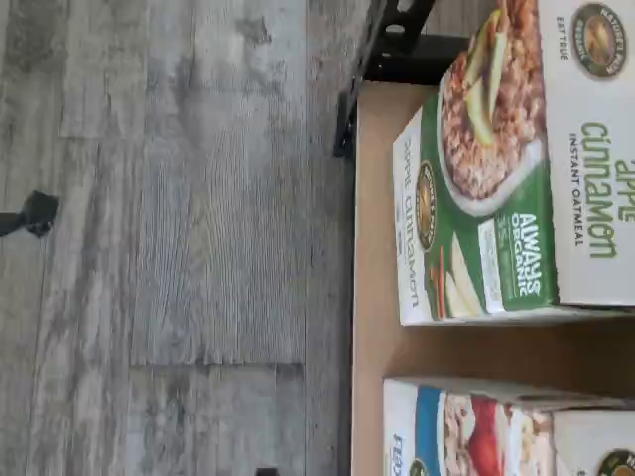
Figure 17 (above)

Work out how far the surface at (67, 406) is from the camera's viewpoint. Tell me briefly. Somewhere near 45.2 cm.
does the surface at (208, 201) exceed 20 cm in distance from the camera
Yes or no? Yes
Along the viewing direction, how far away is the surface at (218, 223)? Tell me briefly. Roughly 48.1 cm from the viewpoint.
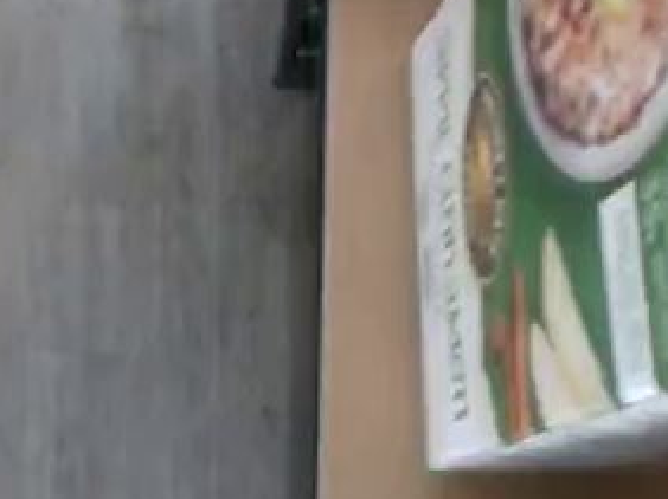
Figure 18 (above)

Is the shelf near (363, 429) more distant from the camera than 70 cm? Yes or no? No
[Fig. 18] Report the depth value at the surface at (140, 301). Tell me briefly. About 48.8 cm from the camera.
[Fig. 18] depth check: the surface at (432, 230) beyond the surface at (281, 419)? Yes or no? No
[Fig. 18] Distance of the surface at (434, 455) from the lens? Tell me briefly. Roughly 39.0 cm from the viewpoint.
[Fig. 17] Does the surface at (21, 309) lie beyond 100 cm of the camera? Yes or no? No
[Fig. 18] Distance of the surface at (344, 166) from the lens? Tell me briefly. Roughly 42.5 cm.
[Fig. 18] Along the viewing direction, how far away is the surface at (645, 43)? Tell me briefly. Approximately 24.8 cm.
